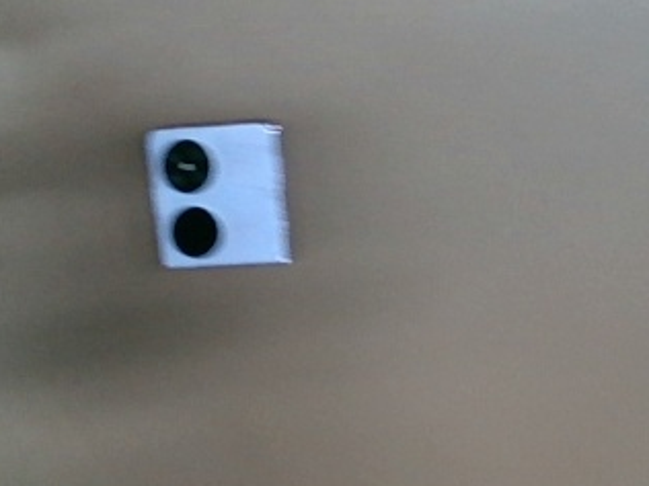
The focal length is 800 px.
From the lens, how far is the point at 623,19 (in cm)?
42.8

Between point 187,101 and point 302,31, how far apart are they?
0.259 ft

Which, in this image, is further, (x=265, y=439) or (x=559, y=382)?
(x=265, y=439)

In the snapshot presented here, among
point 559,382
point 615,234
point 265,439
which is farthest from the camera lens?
point 265,439

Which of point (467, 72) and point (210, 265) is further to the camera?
point (210, 265)

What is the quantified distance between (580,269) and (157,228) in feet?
0.844

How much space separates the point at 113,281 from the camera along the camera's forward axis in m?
0.504

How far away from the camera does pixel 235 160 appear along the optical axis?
45.8 cm

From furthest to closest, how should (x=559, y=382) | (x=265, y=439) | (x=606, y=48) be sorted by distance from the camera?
(x=265, y=439) → (x=559, y=382) → (x=606, y=48)

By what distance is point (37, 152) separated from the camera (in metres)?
0.485

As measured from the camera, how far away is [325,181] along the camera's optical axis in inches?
18.58

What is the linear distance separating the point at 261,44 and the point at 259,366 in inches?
7.88

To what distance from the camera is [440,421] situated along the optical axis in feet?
1.669

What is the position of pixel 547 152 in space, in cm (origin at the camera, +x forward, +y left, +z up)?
(45.3, -12.9, 5.2)

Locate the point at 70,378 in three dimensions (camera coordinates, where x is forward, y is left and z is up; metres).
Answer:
(0.526, 0.165, -0.088)

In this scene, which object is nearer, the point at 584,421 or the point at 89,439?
the point at 584,421

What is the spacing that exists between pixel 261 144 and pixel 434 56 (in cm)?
10.9

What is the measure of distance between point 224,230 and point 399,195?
0.344ft

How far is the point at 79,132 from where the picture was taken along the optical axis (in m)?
0.479

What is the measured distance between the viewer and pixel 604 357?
0.485 metres

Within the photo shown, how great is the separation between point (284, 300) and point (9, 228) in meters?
0.177

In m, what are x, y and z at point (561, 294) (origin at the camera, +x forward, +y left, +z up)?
(0.476, -0.144, -0.031)

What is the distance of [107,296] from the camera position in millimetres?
507
